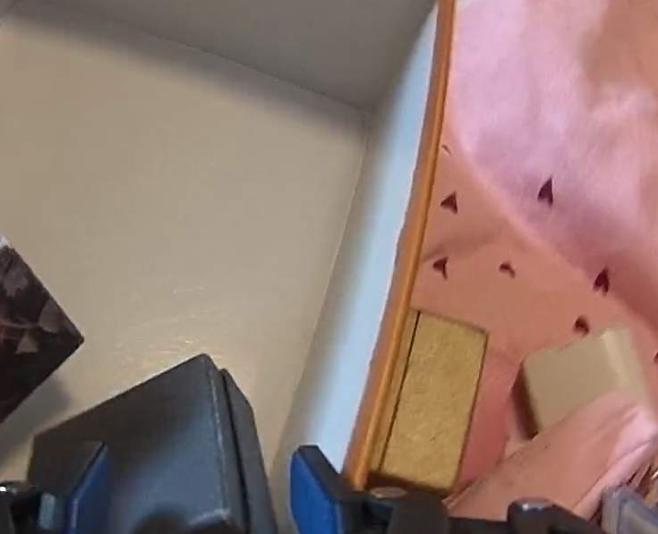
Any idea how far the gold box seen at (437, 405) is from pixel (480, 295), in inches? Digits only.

5.3

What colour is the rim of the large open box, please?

Orange-brown.

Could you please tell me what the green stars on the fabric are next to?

They're dark hearts, not green stars.

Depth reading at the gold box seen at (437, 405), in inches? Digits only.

8.6

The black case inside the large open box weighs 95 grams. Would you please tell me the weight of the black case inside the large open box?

95 grams.

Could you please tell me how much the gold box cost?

Sorry, I can't tell its price from the photo.

